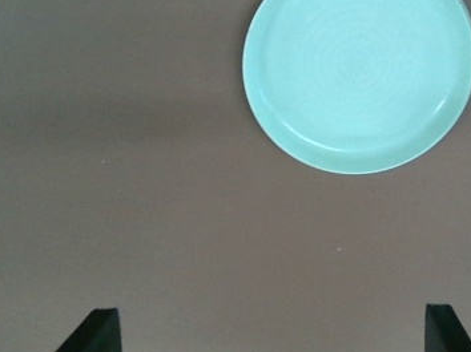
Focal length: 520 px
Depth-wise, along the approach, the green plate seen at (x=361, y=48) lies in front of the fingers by 26.2 cm.
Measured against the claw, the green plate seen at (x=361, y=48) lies right.
